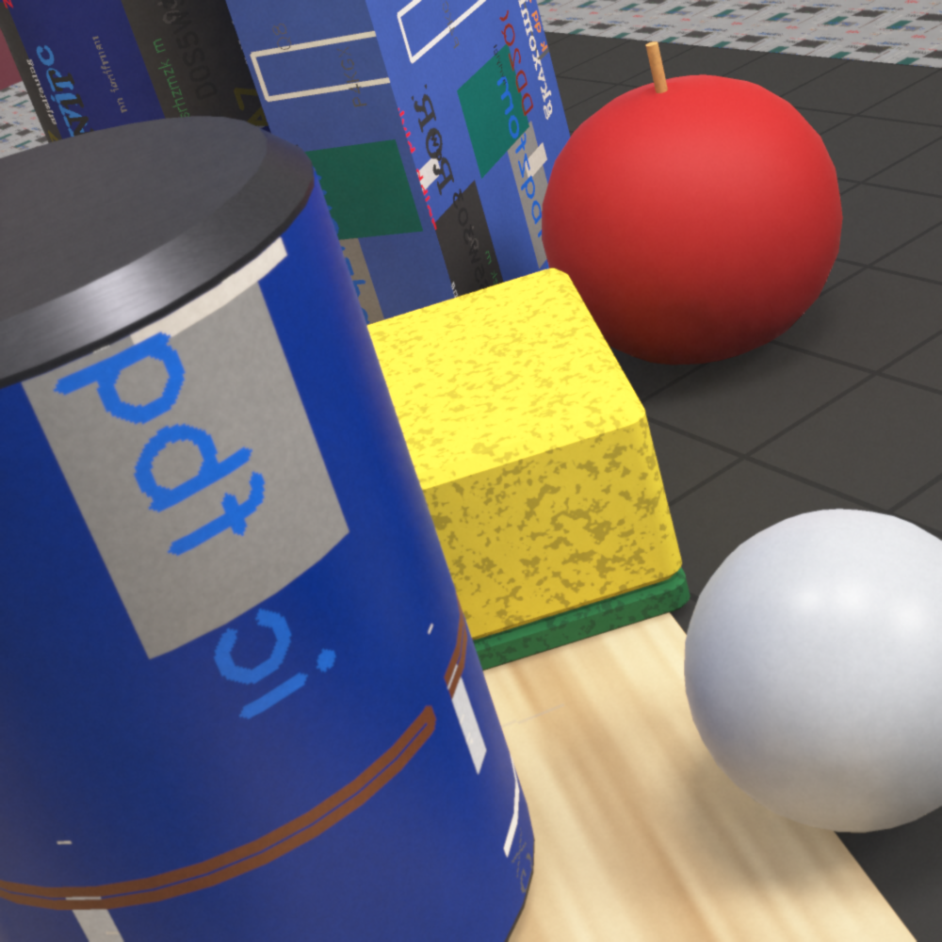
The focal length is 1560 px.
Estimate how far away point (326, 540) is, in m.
0.171
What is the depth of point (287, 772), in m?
0.174
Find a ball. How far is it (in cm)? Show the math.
Location: (825, 670)
Endpoints: (812, 512), (812, 826)
Span in the image = 826 - 512 = 314 px
Actual span ~ 4.1 cm
Depth = focal length * actual span / span in the image = 1560 * 4.1 / 314 = 20.4 cm
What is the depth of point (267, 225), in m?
0.162
